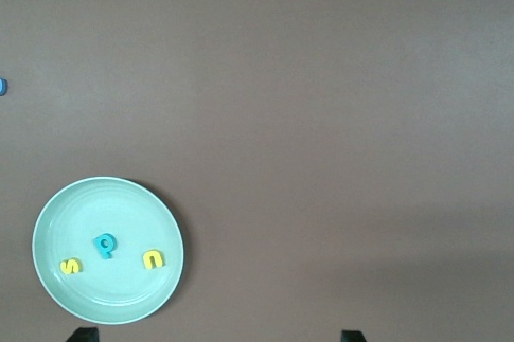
the round pale mint-green plate at column 114, row 289_width: 19.6 centimeters.
depth reading for the round pale mint-green plate at column 114, row 289: 56.1 centimeters.
